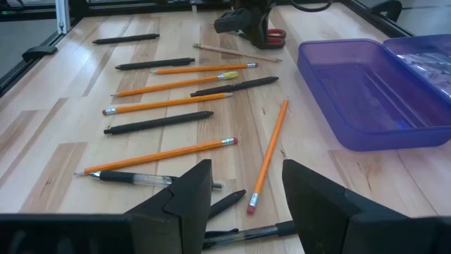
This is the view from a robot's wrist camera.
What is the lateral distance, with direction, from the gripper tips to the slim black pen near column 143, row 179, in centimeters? My estimate is 9.8 centimeters to the left.
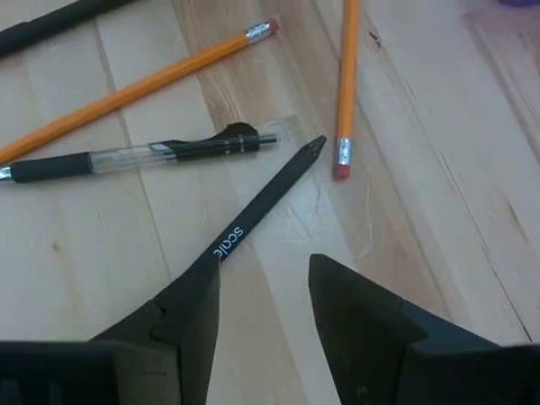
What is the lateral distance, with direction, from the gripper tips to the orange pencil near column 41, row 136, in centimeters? My estimate is 10.6 centimeters to the left.
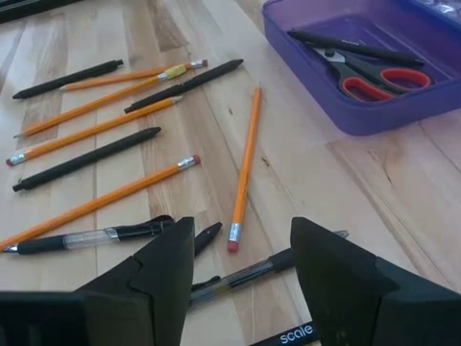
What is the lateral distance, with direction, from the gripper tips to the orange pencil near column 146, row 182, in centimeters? My estimate is 6.8 centimeters to the left.
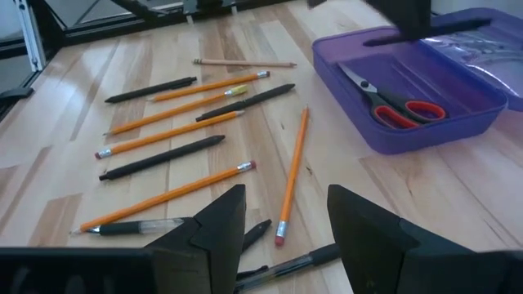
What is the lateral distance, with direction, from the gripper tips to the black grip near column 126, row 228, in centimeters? My estimate is 13.3 centimeters to the left.
